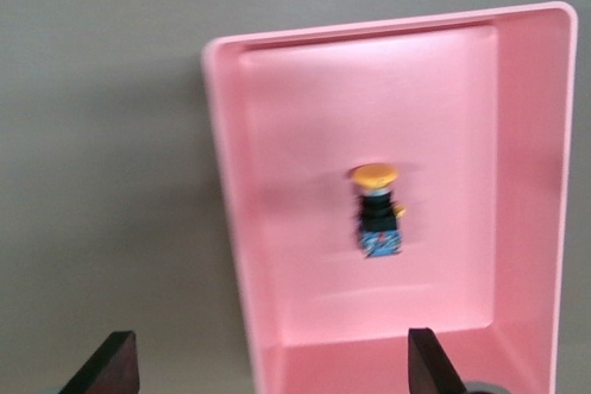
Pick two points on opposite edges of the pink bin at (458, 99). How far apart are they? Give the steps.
True size ≈ 24.9 cm
Edge pixels: (232, 239), (565, 203)
Size in the image = √((565 − 232)² + (239 − 203)²) = 335 px
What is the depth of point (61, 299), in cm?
46.2
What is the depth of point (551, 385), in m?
0.379
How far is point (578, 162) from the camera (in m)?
0.426
